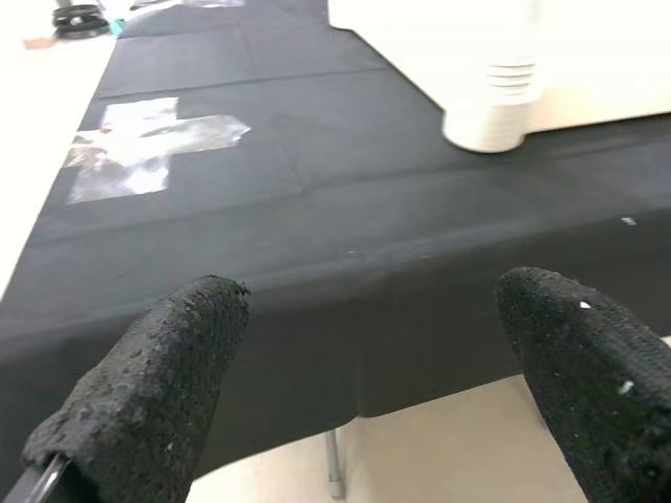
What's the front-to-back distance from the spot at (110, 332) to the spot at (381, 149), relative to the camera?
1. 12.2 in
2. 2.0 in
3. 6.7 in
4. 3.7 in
4
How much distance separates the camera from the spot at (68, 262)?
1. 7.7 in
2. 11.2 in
1
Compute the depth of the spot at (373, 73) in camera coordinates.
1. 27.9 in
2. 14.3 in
2
